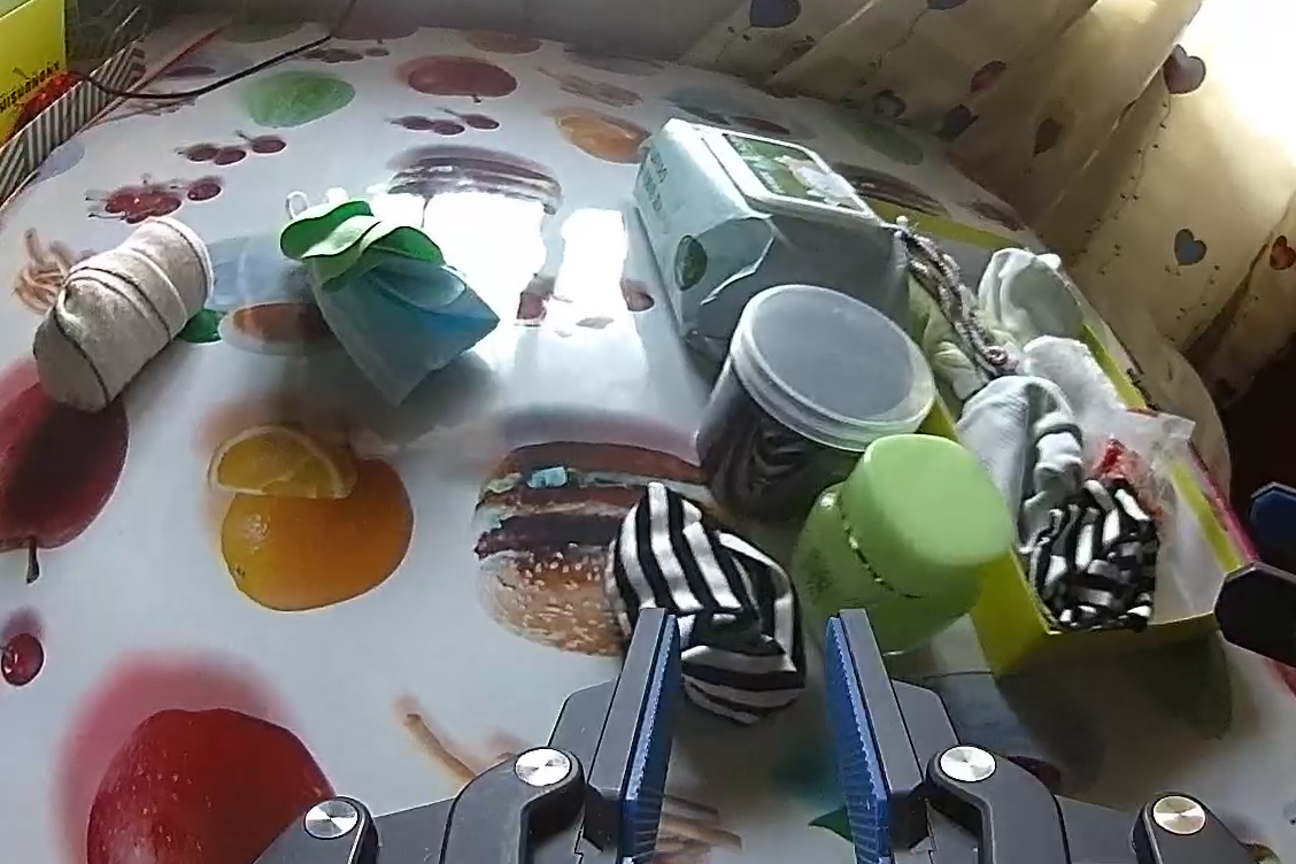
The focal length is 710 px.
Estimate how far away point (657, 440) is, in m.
0.262
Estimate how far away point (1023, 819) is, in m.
0.067
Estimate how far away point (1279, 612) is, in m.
0.116
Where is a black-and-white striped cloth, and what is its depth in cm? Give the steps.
Position in the image: (727, 595)
Edge pixels: (614, 545), (803, 681)
Apparent span = √((803 − 614)² + (681 − 545)²) = 233 px
True span ≈ 6.8 cm
Distance = focal length × true span ÷ apparent span = 710 × 6.8 ÷ 233 = 20.7 cm
